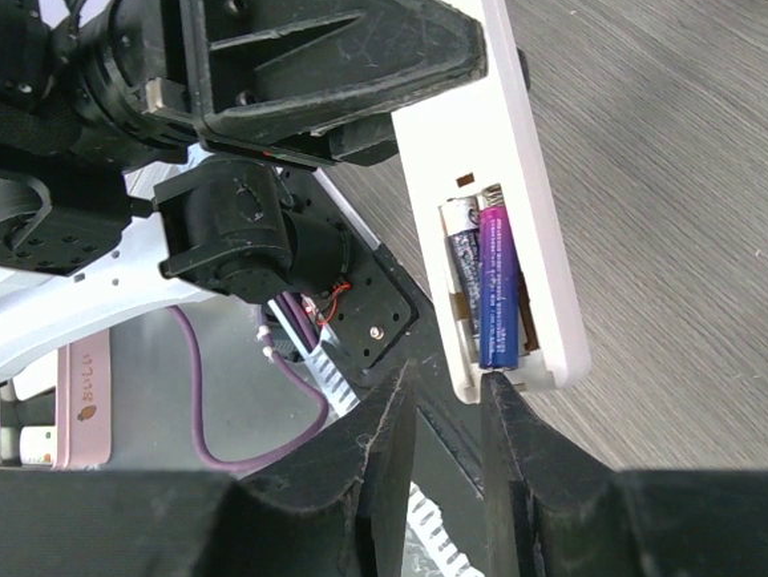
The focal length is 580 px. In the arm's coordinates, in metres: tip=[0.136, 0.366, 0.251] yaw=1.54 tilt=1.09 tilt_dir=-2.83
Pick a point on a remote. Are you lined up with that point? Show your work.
Remote: pixel (516, 154)
Spot straight below the gripper: (464, 380)
Error right in the image ≈ 0.020 m
Error up in the image ≈ 0.057 m
Image right, in the arm's axes = (cos(yaw), sin(yaw)) = (cos(1.54), sin(1.54)) = (0.031, 1.000)
Image up, in the arm's axes = (-sin(yaw), cos(yaw)) = (-1.000, 0.031)
Move = error right × image right + error up × image up = 0.020 × (0.031, 1.000) + 0.057 × (-1.000, 0.031) = (-0.056, 0.022) m
Target = tip + move = (0.136, 0.366) + (-0.056, 0.022) = (0.080, 0.388) m
Length of the move = √((-0.056)² + 0.022²) = 0.060 m
Lined up (within 0.02 m)? 0.060 ≥ 0.02, so no
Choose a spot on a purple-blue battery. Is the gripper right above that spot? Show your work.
Purple-blue battery: pixel (497, 281)
Spot straight below the gripper: (464, 380)
Error right in the image ≈ 0.013 m
Error up in the image ≈ 0.025 m
Image right, in the arm's axes = (cos(yaw), sin(yaw)) = (cos(1.54), sin(1.54)) = (0.031, 1.000)
Image up, in the arm's axes = (-sin(yaw), cos(yaw)) = (-1.000, 0.031)
Move = error right × image right + error up × image up = 0.013 × (0.031, 1.000) + 0.025 × (-1.000, 0.031) = (-0.025, 0.014) m
Target = tip + move = (0.136, 0.366) + (-0.025, 0.014) = (0.111, 0.380) m
Length of the move = √((-0.025)² + 0.014²) = 0.029 m
Lined up (within 0.02 m)? 0.029 ≥ 0.02, so no
